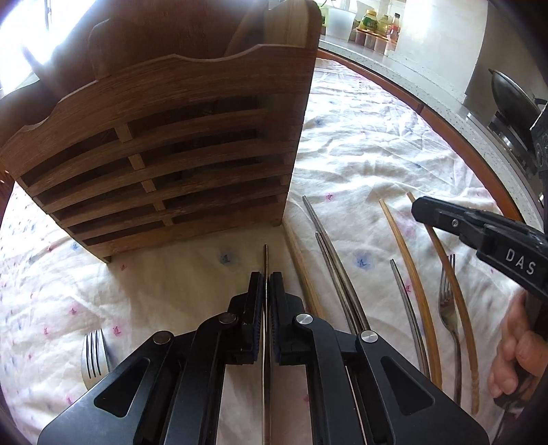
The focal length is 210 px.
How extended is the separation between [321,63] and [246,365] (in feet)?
1.757

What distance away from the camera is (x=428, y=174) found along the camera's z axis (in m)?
0.196

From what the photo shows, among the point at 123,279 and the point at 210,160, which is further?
the point at 123,279

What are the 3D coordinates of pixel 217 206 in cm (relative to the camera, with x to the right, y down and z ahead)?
(-2.6, -1.0, 11.5)

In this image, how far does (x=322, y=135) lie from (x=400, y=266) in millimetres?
159

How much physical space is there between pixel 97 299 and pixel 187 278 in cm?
7.4

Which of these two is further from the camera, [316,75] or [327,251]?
[316,75]

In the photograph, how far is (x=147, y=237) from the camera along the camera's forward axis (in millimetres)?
118

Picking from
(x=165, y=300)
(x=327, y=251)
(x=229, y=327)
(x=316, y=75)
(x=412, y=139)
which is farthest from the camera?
(x=316, y=75)

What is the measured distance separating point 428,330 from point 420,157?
0.216 m

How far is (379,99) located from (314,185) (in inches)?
11.78

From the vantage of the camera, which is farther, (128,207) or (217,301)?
(217,301)

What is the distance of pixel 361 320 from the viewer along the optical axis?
11.4 cm

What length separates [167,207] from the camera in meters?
0.103

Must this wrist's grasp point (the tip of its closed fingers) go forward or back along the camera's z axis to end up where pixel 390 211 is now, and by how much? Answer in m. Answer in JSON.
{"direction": "forward", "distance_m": 0.032}

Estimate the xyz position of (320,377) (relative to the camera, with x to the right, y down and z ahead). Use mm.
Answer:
(16, 44, 48)

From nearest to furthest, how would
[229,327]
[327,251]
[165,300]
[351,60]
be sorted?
[229,327] < [165,300] < [327,251] < [351,60]

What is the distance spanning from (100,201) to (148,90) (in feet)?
0.206

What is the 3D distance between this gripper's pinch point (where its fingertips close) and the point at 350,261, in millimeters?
62

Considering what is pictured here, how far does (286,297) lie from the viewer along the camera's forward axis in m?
0.092

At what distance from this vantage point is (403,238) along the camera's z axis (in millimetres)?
148

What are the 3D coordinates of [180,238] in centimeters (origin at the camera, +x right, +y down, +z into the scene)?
(-5.5, 0.9, 13.2)

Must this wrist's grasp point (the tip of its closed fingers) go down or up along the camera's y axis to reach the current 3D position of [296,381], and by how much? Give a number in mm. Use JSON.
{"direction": "down", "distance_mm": 54}

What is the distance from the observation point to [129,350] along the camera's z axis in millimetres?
95

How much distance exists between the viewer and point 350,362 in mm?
61

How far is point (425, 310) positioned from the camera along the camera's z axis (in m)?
0.115

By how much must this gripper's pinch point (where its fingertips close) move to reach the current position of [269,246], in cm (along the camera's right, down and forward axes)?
(0.4, -2.0, 1.0)
